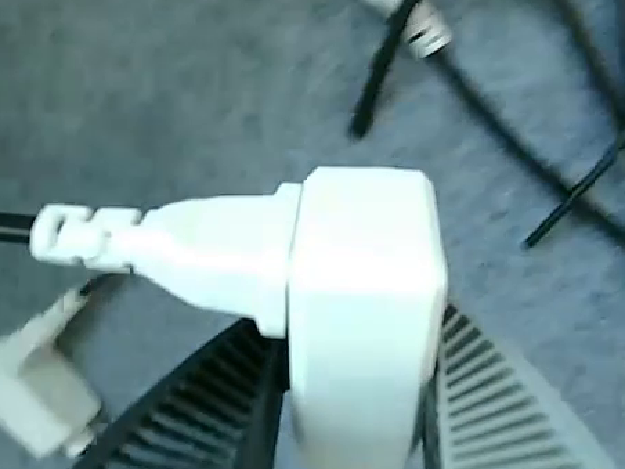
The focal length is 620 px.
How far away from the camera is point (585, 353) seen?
213mm

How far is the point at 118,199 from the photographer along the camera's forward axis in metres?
0.239

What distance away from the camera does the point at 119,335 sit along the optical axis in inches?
10.20

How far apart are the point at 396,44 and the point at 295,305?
0.374 feet

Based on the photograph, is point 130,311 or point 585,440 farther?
point 130,311

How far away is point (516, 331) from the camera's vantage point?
21.7cm

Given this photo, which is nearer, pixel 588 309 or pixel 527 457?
pixel 527 457

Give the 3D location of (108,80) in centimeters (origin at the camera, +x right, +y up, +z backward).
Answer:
(-7.2, 5.4, -22.5)

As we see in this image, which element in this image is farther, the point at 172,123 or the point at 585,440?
the point at 172,123

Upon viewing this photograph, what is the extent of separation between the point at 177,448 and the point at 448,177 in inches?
5.63

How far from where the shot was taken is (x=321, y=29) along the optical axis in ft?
0.660

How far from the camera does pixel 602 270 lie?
203 mm

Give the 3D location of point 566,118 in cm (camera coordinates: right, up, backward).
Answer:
(7.9, 3.6, -19.1)

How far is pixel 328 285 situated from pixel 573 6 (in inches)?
5.38

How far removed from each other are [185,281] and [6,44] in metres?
0.171

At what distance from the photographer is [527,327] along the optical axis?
0.706ft

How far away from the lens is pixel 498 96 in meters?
0.194

